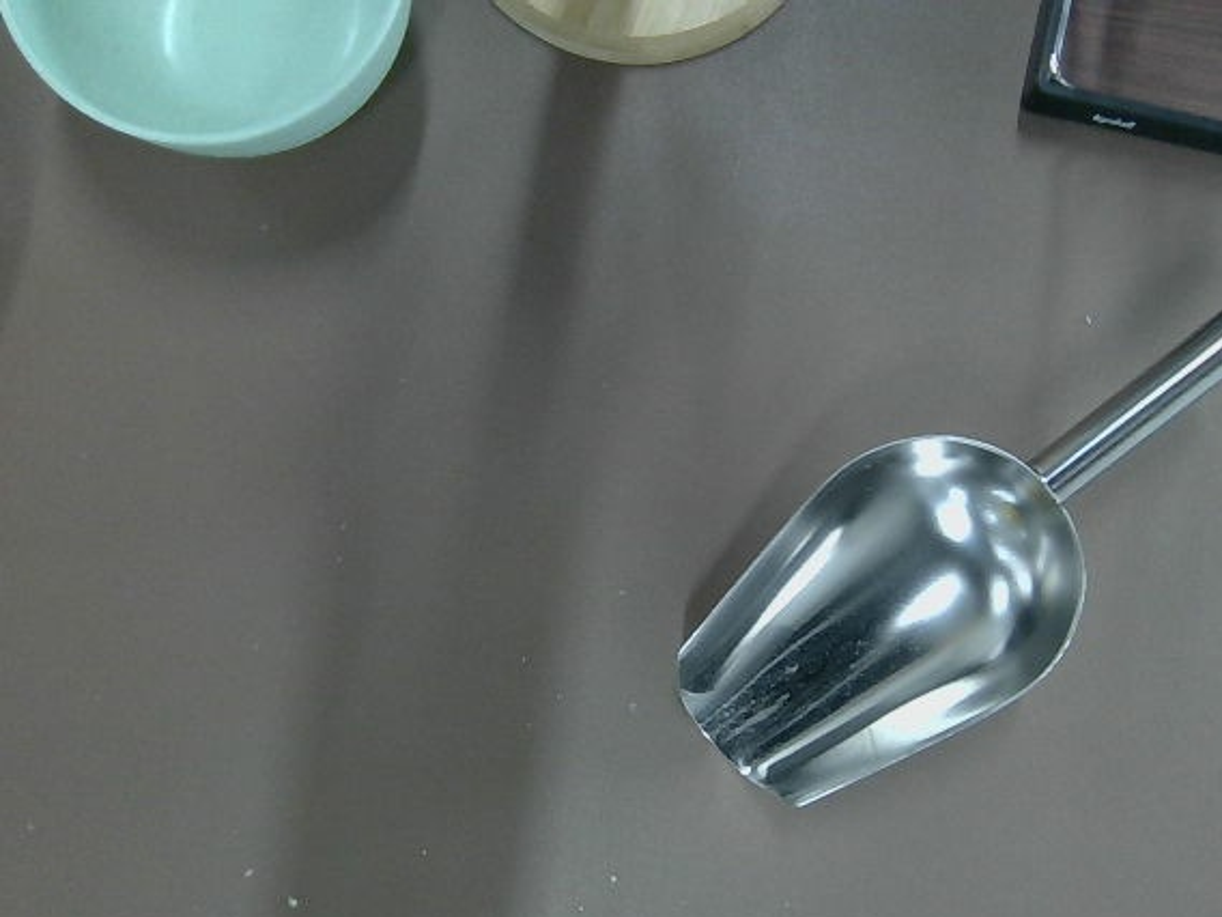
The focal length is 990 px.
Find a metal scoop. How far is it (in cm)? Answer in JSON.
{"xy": [915, 597], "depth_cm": 34.5}
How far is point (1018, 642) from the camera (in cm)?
33.9
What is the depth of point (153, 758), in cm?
36.4
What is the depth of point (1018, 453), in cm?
37.3
